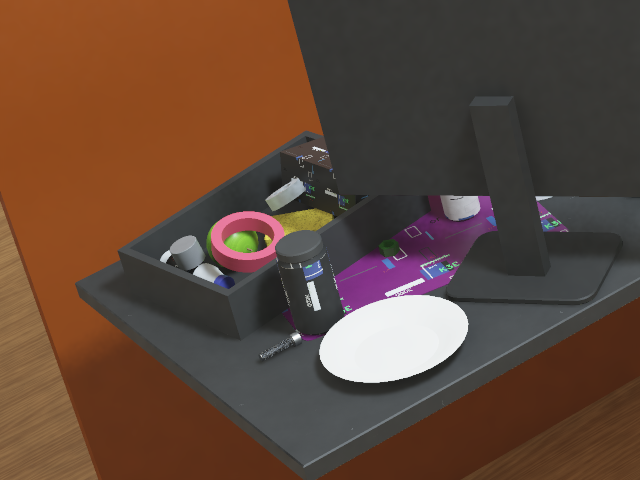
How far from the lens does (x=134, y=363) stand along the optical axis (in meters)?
3.861

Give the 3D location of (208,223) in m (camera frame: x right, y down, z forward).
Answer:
(-0.167, -0.025, 3.512)

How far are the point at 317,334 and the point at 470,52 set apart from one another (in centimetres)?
45.4

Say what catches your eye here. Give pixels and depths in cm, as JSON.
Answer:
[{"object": "monitor", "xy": [485, 122], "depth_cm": 310.9}, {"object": "jar", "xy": [308, 282], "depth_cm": 319.0}]

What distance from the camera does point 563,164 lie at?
312.9cm

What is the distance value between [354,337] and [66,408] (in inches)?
69.29

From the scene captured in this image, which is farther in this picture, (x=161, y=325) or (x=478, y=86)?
(x=161, y=325)

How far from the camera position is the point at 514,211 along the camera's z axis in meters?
3.171

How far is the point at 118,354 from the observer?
12.595 ft

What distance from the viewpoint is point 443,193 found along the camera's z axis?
3.236 meters

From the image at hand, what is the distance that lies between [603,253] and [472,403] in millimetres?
1085

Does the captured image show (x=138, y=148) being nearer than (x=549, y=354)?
Yes

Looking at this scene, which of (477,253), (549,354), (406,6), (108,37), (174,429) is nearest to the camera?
(406,6)

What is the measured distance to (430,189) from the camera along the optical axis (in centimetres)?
324.1

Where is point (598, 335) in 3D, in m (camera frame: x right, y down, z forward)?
(0.521, 0.178, 4.374)

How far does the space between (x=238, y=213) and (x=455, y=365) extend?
46.5cm

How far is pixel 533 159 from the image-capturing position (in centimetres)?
314.4

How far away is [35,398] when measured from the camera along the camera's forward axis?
4910 mm
